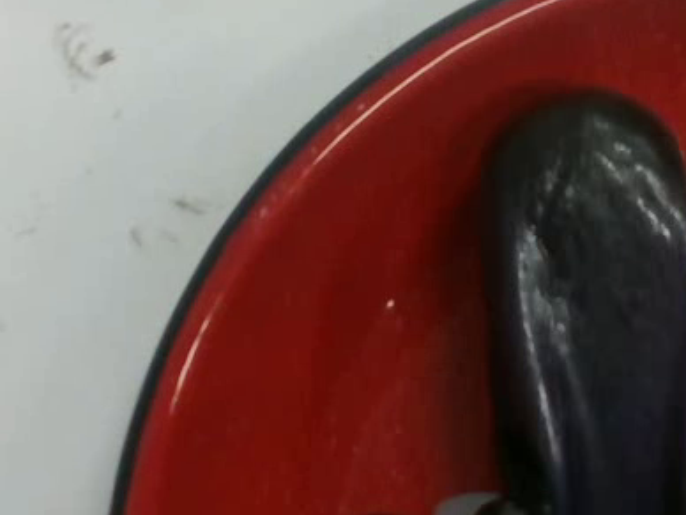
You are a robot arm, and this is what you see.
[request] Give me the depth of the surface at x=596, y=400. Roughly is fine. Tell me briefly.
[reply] Close to 156 mm.
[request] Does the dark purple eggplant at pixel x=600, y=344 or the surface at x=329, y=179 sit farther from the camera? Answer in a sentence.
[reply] The surface at x=329, y=179 is farther.
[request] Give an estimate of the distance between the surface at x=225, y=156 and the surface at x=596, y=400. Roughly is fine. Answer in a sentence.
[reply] My estimate is 107 mm.
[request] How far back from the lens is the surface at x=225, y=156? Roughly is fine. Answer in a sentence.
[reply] I'd say 231 mm.
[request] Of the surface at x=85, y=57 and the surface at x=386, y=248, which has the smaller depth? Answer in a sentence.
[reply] It's the surface at x=386, y=248.
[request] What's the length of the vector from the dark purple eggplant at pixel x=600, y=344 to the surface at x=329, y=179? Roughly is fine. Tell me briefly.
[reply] roughly 62 mm
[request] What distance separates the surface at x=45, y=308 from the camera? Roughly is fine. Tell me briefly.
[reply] Approximately 232 mm.
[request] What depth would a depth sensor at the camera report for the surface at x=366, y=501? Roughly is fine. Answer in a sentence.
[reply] The camera is 209 mm from the surface at x=366, y=501.
